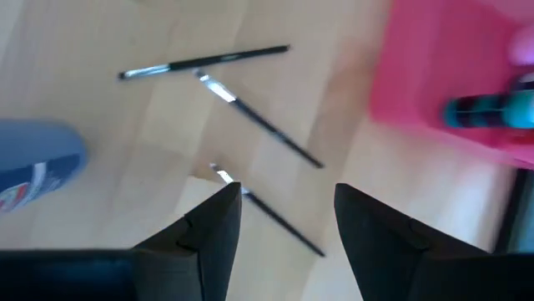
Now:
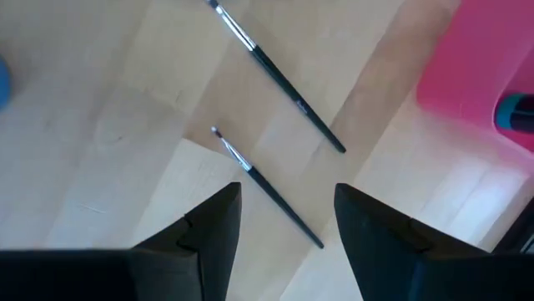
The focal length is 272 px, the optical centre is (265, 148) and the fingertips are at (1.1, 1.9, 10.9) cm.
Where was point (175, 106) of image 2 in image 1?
[181, 152]
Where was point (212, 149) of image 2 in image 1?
[214, 181]
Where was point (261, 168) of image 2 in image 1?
[256, 191]
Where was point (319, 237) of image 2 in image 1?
[319, 247]
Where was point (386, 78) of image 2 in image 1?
[341, 105]
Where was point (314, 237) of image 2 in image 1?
[315, 248]
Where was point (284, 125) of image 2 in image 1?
[267, 153]
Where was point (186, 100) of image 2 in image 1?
[188, 146]
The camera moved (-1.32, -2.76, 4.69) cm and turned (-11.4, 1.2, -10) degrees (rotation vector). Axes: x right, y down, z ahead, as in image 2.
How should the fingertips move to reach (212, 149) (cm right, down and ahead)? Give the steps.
In image 1: (214, 181)
Lens distortion: small
With the camera's turn undone = (214, 181) rotated by (11.4, -1.2, 10) degrees = (208, 117)
Parallax in y = 117 - 149 = -32 px
Pixels from centre = 117 - 148 = -31 px
Depth = (focal length * move down - pixels from centre * move ahead) / parallax = (272 * (-2.76) - (-31) * 4.69) / (-32) = (-750.72 - (-145.39)) / (-32) = -605.33 / (-32) = 18.9 cm
Right of the camera = (x - centre x) * depth / focal length = (212 - 265) * 18.9 / 272 = -3.7 cm
Down from the camera = (y - centre y) * depth / focal length = (149 - 148) * 18.9 / 272 = 0.1 cm
Offset = (right, down, depth) - fingertips = (-3.7, 0.1, 18.9) - (1.1, 1.9, 10.9) = (-4.8, -1.8, 8.0) cm
Would closing now pinch that exact spot? no
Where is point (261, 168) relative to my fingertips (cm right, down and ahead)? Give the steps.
In image 1: (256, 191)
Lens distortion: small
With the camera's turn undone = (256, 191) rotated by (11.4, -1.2, 10) degrees = (248, 134)
Parallax in y = 134 - 168 = -34 px
Pixels from centre = 134 - 148 = -14 px
Depth = (focal length * move down - pixels from centre * move ahead) / parallax = (272 * (-2.76) - (-14) * 4.69) / (-34) = (-750.72 - (-65.66)) / (-34) = -685.06 / (-34) = 20.1 cm
Right of the camera = (x - centre x) * depth / focal length = (261 - 265) * 20.1 / 272 = -0.3 cm
Down from the camera = (y - centre y) * depth / focal length = (168 - 148) * 20.1 / 272 = 1.5 cm
Offset = (right, down, depth) - fingertips = (-0.3, 1.5, 20.1) - (1.1, 1.9, 10.9) = (-1.4, -0.4, 9.2) cm
Would closing now pinch that exact spot? no
